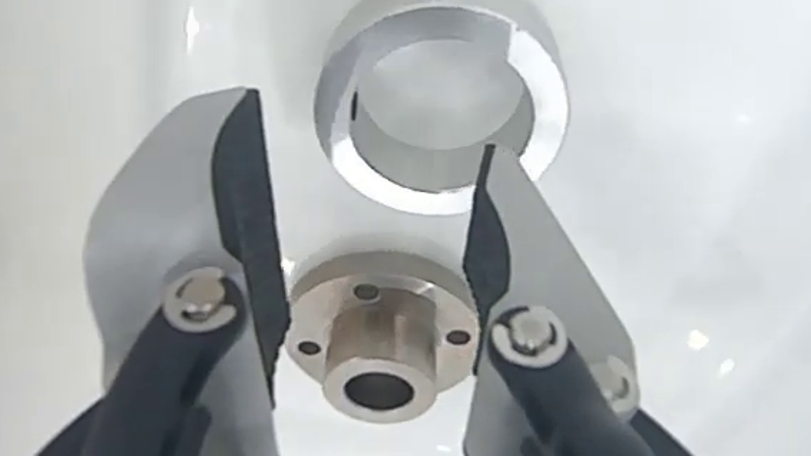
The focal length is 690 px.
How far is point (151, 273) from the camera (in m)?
0.091
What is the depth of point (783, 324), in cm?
18.6
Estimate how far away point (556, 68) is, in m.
0.128
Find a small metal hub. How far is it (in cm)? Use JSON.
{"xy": [378, 343], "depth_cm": 17.1}
